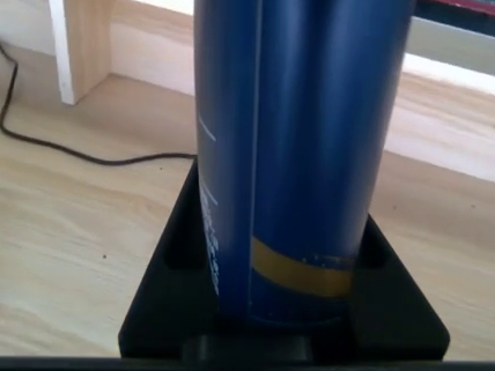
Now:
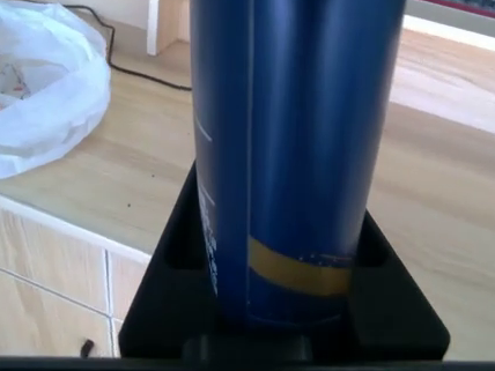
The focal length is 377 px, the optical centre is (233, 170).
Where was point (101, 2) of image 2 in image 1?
[3, 24]
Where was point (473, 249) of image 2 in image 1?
out of view
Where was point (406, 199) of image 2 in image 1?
out of view
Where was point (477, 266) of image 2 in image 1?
out of view
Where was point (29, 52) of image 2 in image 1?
out of view
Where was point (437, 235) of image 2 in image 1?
out of view
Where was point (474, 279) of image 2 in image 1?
out of view
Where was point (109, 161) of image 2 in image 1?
out of view
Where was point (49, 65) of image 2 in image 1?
out of view
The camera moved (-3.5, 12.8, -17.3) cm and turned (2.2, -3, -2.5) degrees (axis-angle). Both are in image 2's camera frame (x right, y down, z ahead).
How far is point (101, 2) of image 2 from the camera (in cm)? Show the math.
In image 1: (3, 24)
Lens distortion: small
Without the rotation = (3, 24) rotated by (-2.2, 3, 2.5) degrees = (38, 35)
Parallax in x = 38 − 101 = -63 px
Pixels from centre = 38 − 233 = -195 px
Depth = (focal length × move right − pixels from centre × move ahead) ÷ parallax = (377 × (-3.5) − (-195) × (-17.3)) ÷ (-63) = (-1319.5 − 3373.5) ÷ (-63) = -4693 ÷ (-63) = 74.5 cm
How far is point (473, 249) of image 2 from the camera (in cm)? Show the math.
In image 1: out of view, so can't triangulate
Depth by eye ≈ 40.3 cm
